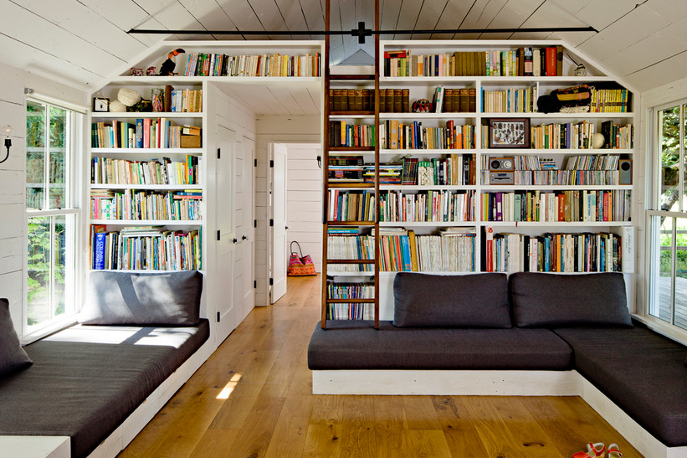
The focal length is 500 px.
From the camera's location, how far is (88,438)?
2431 mm

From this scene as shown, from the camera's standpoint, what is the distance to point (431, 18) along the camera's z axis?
482 cm

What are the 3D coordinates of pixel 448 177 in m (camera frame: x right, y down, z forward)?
(0.91, -0.45, 4.23)

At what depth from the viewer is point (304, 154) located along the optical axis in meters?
9.09

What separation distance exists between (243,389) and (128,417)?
98cm

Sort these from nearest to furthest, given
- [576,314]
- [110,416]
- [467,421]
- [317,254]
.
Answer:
[110,416] → [467,421] → [576,314] → [317,254]

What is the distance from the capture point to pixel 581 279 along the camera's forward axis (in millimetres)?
4018

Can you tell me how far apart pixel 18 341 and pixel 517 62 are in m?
4.22

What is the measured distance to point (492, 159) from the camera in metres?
4.25

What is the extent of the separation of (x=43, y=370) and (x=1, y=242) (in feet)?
3.02

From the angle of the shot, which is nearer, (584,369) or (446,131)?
(584,369)

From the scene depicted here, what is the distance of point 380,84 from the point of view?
4.28 meters

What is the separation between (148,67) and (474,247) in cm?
326

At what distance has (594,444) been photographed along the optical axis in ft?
9.10

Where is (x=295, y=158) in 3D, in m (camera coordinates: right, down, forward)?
(-0.87, -1.29, 9.12)

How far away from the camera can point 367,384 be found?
3611mm

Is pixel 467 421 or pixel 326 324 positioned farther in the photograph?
pixel 326 324

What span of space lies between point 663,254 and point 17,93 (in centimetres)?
496

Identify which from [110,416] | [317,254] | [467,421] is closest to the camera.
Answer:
[110,416]

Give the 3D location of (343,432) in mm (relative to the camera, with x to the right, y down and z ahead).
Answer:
(4, 1234, 3073)

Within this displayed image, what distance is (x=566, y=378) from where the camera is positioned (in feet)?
11.5

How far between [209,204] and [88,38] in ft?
5.12

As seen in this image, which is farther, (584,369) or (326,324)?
(326,324)
